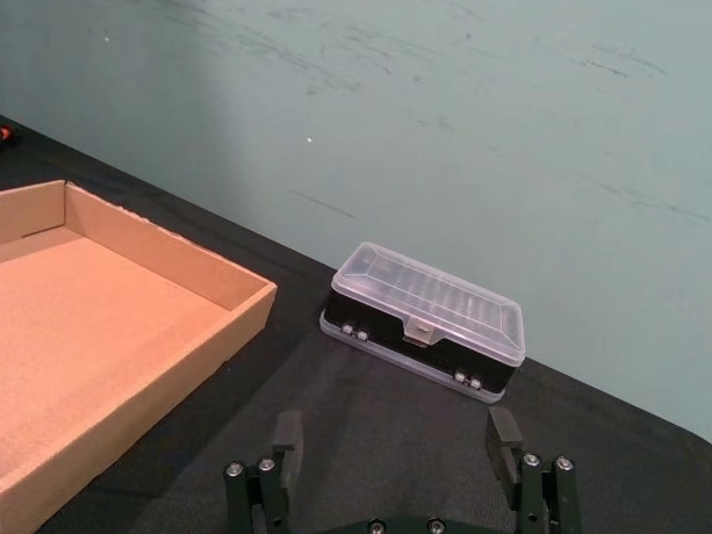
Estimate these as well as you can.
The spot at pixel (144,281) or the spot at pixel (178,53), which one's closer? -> the spot at pixel (144,281)
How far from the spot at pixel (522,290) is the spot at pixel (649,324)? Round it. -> approximately 7 inches
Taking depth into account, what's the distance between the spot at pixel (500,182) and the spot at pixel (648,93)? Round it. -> approximately 8 inches
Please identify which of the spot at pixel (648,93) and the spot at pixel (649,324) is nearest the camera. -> the spot at pixel (648,93)
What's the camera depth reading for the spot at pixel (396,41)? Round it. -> approximately 24 inches
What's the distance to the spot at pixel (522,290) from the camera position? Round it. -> approximately 26 inches
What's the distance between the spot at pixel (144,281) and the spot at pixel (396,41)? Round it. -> approximately 18 inches
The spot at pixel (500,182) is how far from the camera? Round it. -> approximately 25 inches
